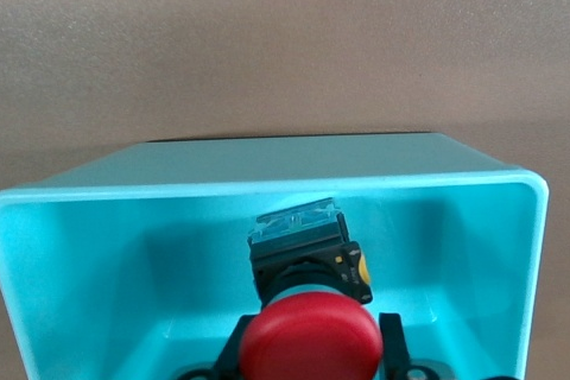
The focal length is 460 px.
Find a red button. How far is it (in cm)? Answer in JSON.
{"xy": [311, 350], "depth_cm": 12.1}
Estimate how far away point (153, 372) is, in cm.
19.0
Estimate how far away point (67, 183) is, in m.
0.119
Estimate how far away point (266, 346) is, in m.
0.120
